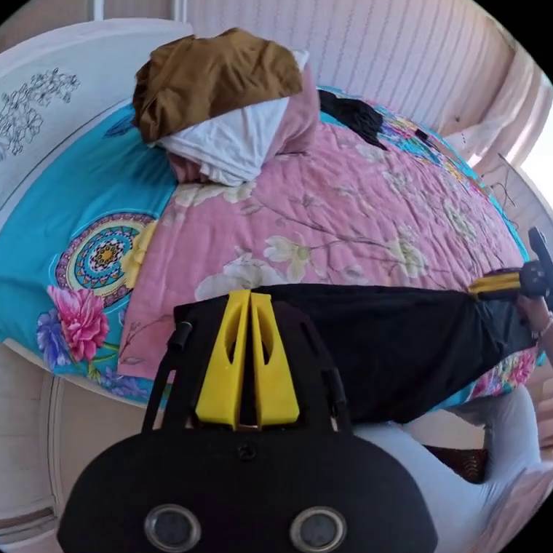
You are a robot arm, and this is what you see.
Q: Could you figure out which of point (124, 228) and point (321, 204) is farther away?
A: point (321, 204)
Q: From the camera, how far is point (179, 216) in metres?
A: 0.301
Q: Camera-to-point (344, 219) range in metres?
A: 0.363
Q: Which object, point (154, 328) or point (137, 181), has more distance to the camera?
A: point (137, 181)
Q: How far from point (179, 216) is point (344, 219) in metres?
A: 0.288
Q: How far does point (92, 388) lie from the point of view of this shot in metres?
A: 0.205
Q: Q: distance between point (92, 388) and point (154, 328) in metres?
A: 0.177
